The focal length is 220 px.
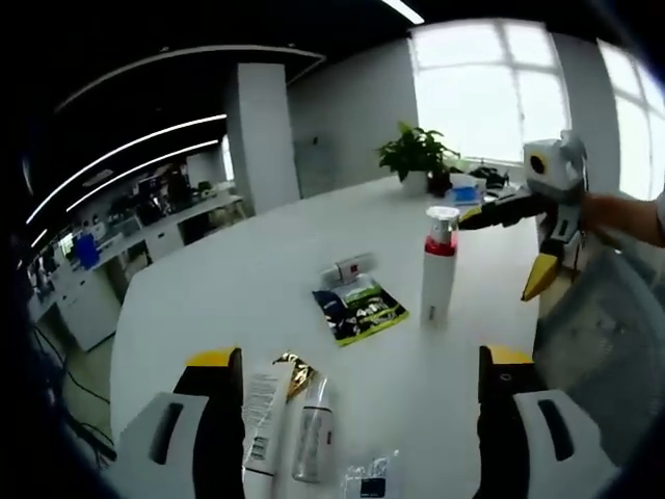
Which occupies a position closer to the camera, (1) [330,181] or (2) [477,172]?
(2) [477,172]

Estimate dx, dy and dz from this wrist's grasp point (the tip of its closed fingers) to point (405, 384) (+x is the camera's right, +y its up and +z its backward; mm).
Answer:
(61, -97, -95)

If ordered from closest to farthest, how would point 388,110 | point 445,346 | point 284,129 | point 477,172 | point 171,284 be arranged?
point 445,346, point 171,284, point 477,172, point 388,110, point 284,129

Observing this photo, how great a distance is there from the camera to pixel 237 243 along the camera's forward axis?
0.707m

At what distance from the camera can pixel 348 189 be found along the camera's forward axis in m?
1.381

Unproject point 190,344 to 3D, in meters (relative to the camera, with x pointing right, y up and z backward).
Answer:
(-0.291, -0.156, -0.286)

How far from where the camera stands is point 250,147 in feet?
7.241

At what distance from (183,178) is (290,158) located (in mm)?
2109

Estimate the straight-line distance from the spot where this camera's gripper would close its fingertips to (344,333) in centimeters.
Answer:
19.1

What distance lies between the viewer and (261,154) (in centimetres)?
234.0

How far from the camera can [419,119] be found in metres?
2.066

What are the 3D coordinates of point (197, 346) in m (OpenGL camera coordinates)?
(-0.270, -0.155, -0.283)

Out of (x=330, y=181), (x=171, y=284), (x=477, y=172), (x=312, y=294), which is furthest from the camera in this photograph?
(x=330, y=181)

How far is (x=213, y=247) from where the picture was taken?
0.712 meters

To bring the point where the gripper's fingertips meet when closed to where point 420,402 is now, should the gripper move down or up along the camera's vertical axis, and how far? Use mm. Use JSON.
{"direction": "down", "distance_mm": 109}

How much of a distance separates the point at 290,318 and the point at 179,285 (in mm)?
419

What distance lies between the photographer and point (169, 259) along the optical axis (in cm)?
67.8

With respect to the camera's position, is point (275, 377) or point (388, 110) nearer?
point (275, 377)

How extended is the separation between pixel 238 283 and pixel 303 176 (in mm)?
3339

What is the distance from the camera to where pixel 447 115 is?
186.9cm

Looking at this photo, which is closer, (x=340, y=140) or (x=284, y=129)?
(x=284, y=129)

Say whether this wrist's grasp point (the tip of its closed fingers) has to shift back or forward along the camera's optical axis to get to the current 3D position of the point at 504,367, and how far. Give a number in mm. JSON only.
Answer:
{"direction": "back", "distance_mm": 56}

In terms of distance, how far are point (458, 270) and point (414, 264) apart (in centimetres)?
9.7

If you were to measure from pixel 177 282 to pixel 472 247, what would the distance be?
82.8 centimetres

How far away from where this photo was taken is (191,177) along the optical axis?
381.6 cm

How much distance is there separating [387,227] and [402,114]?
7.140 feet

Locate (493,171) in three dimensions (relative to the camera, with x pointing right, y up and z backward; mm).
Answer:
(928, 572, -1188)
